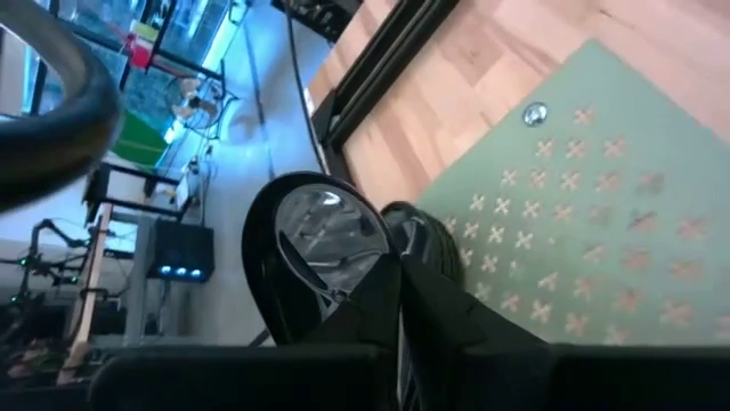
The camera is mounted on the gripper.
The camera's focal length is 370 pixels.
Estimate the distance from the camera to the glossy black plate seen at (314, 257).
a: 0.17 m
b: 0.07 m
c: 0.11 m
c
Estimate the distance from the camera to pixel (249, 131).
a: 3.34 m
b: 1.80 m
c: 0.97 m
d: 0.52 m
a
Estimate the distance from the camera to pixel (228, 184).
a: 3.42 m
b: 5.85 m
a
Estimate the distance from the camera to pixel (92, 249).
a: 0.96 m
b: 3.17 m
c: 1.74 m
b
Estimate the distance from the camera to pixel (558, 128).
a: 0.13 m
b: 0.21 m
a
